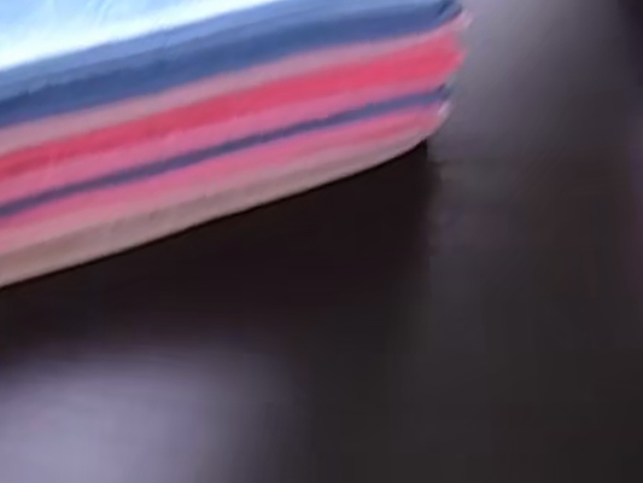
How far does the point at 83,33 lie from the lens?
0.43 m

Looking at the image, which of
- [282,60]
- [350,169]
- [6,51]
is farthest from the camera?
[350,169]

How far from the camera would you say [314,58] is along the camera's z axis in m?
0.47

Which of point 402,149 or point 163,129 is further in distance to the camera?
point 402,149

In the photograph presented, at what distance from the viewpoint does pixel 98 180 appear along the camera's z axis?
0.49 meters

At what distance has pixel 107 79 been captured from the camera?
17.23 inches

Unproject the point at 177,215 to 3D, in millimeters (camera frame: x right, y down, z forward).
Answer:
(-86, -15, 523)

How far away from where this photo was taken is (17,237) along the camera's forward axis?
1.587 ft

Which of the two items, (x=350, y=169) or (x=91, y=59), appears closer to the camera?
(x=91, y=59)

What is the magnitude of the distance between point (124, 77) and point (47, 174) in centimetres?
7.3

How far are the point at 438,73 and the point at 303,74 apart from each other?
0.285 ft

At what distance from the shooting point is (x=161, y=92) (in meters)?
0.46

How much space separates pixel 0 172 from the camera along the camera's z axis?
17.78 inches

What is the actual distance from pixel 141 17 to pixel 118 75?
0.03 meters

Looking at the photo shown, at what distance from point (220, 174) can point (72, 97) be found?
0.350ft

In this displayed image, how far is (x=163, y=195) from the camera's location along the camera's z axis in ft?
1.67

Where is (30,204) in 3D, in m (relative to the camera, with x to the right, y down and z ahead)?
(-0.160, -0.020, 0.476)

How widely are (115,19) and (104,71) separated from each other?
0.03 m

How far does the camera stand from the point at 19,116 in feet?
1.42

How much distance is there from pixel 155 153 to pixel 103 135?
0.109 feet

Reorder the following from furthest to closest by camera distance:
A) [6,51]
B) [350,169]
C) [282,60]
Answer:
[350,169]
[282,60]
[6,51]

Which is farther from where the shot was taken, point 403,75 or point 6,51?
point 403,75

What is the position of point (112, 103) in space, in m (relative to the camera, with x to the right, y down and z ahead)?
(-0.109, -0.072, 0.454)
